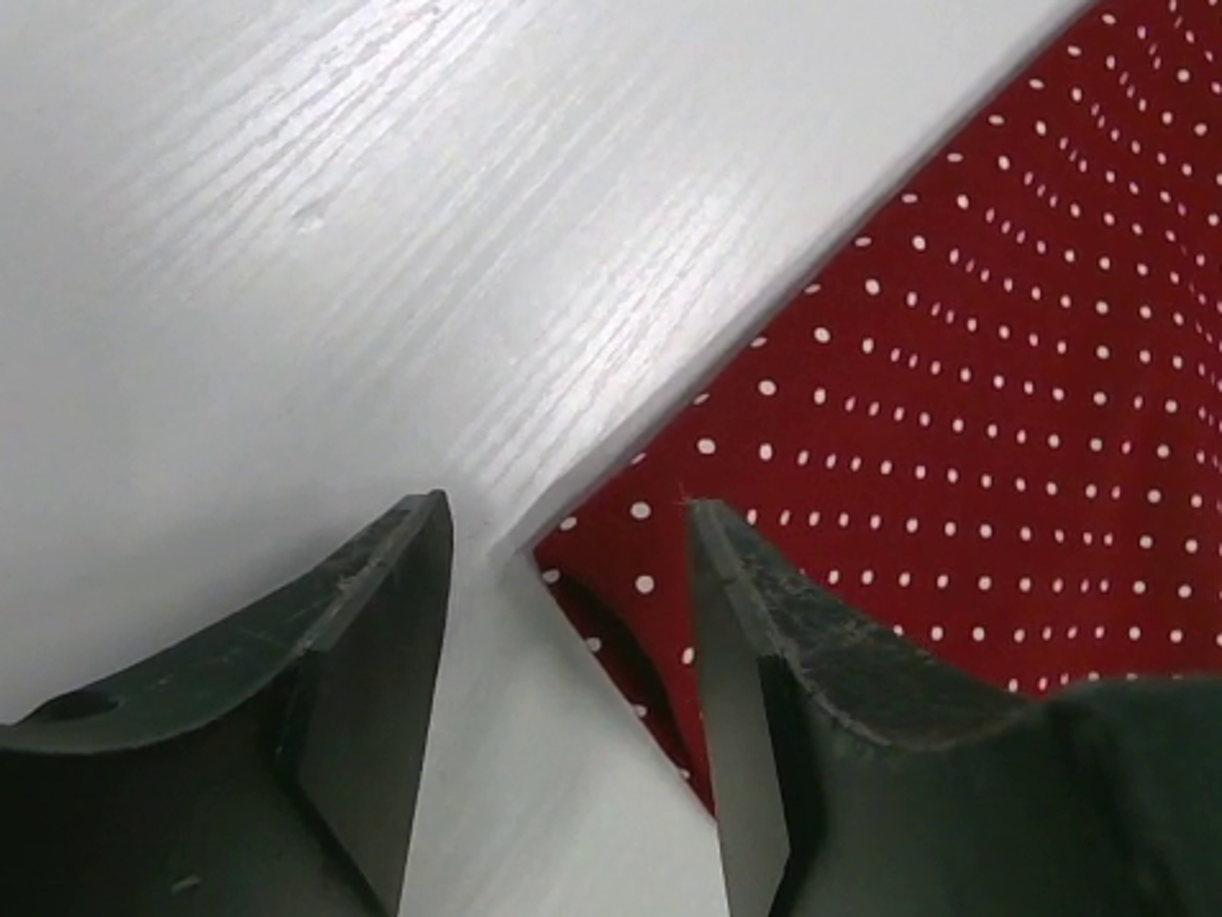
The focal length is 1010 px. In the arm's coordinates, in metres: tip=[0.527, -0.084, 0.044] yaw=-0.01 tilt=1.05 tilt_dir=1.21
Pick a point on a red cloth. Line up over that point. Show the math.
Red cloth: at (1077, 418)
Spot straight below the gripper: (495, 509)
Offset right in the image ≈ 0.160 m
Offset up in the image ≈ 0.019 m
Image right, in the arm's axes = (cos(yaw), sin(yaw)) = (cos(-0.01), sin(-0.01)) = (1.000, -0.010)
Image up, in the arm's axes = (-sin(yaw), cos(yaw)) = (0.010, 1.000)
Move = offset right × image right + offset up × image up = 0.160 × (1.000, -0.010) + 0.019 × (0.010, 1.000) = (0.160, 0.017) m
New position = tip + move = (0.527, -0.084) + (0.160, 0.017) = (0.687, -0.067) m
Distance to move = √(0.160² + 0.017²) = 0.161 m
Lined up before moving (within 0.02 m)? 0.161 ≥ 0.02, so no
